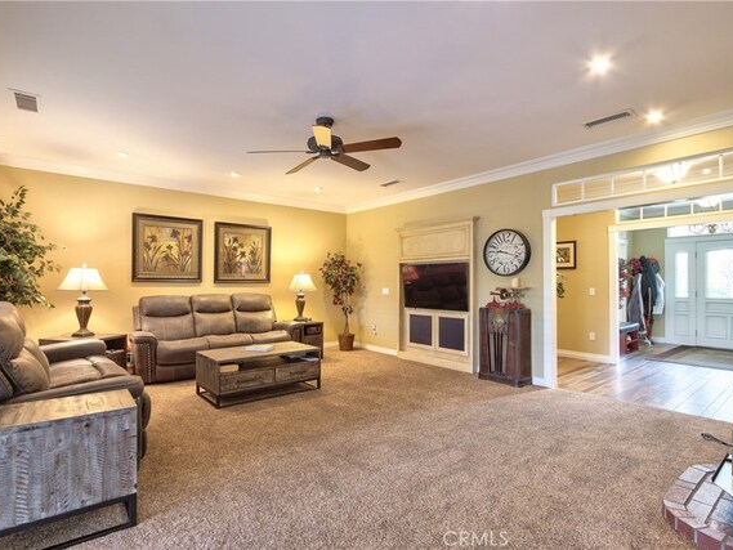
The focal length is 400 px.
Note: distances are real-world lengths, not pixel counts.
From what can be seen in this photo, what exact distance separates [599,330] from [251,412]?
5334 millimetres

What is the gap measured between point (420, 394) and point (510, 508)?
2.14m

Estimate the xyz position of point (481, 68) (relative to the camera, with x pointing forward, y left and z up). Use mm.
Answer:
(2741, -777, 1404)

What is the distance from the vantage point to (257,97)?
10.2 feet

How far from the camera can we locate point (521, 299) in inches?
198

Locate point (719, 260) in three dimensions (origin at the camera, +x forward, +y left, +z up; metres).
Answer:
(7.43, -6.40, 0.26)

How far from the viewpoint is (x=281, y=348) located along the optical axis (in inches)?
171

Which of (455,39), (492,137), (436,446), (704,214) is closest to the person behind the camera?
(455,39)

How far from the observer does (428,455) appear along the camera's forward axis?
2.81m

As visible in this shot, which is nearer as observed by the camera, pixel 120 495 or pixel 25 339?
pixel 120 495

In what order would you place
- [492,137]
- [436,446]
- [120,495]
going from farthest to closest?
[492,137] → [436,446] → [120,495]

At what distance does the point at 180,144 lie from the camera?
13.6 feet

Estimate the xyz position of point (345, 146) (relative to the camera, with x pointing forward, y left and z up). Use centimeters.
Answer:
(344, 18, 111)

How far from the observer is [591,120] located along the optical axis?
142 inches

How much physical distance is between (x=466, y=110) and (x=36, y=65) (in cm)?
316

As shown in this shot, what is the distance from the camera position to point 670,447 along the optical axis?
3.01m

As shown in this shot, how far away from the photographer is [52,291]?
4.78 m

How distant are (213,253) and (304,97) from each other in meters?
3.66

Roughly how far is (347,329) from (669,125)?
527cm

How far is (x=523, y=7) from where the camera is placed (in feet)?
6.96

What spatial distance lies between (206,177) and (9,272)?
8.14ft

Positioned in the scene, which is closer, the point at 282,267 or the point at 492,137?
the point at 492,137

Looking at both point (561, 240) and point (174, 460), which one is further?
point (561, 240)
